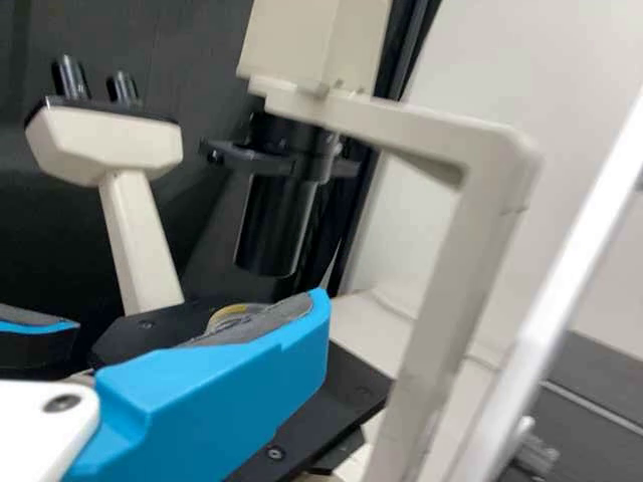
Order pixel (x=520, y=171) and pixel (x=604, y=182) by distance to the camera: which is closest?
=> pixel (x=520, y=171)
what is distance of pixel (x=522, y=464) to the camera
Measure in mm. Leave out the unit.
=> 345
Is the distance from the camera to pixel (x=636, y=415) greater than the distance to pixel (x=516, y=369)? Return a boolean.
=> True
